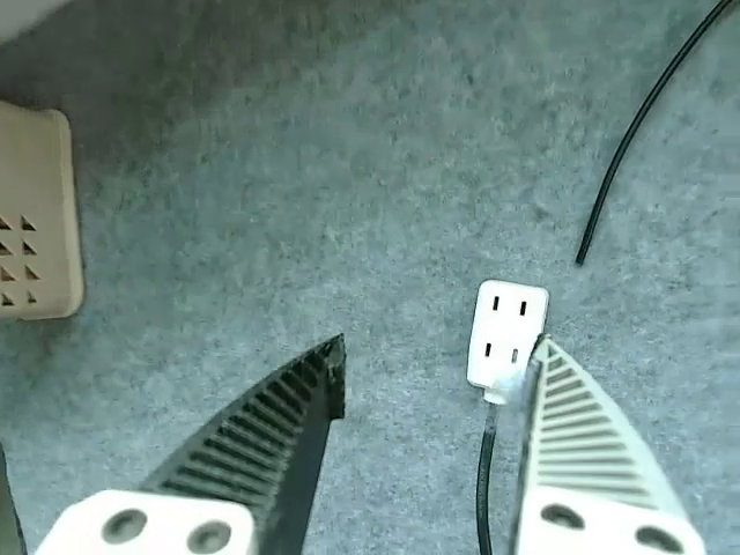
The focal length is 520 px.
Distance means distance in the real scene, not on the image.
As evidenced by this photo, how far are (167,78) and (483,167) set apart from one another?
0.200 m

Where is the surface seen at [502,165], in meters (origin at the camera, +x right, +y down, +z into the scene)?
(0.063, -0.053, 0.248)

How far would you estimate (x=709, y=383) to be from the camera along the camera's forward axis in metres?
0.220

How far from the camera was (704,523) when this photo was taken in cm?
22.3

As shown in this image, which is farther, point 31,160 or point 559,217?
point 31,160

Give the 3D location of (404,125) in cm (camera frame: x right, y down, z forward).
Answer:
(1.7, -7.7, 26.5)

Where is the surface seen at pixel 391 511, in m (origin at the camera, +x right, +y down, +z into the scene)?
(0.011, 0.122, 0.273)

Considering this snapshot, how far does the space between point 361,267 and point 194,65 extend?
0.159 metres

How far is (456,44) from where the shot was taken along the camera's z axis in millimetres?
255

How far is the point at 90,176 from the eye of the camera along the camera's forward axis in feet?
1.110

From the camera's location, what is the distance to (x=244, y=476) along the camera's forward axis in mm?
86

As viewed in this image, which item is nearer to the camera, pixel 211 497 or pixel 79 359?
pixel 211 497

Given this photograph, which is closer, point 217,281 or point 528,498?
point 528,498

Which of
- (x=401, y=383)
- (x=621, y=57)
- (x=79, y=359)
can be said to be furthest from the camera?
(x=79, y=359)

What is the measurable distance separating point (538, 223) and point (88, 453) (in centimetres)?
31.6

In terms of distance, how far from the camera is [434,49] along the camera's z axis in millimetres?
259

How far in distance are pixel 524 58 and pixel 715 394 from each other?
6.68 inches

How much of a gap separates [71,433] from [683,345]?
36.4 centimetres

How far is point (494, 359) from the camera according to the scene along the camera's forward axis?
0.238 metres

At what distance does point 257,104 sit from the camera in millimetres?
295

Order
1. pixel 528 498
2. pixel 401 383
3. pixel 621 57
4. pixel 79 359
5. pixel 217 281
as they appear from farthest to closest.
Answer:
pixel 79 359, pixel 217 281, pixel 401 383, pixel 621 57, pixel 528 498

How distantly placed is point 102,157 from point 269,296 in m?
0.150

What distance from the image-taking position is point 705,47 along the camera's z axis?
8.59 inches
